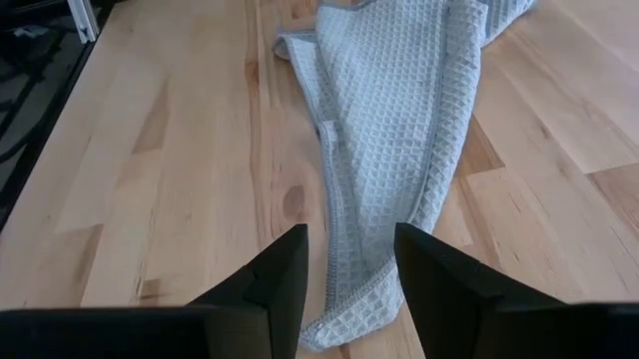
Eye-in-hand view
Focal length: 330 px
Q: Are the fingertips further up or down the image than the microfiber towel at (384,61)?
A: Down
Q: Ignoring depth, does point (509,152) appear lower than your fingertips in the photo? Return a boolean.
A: False
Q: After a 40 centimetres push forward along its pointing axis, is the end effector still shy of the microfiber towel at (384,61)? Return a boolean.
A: False
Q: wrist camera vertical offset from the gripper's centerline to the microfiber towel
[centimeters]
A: Up: 5.6 centimetres
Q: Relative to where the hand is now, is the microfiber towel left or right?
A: Right
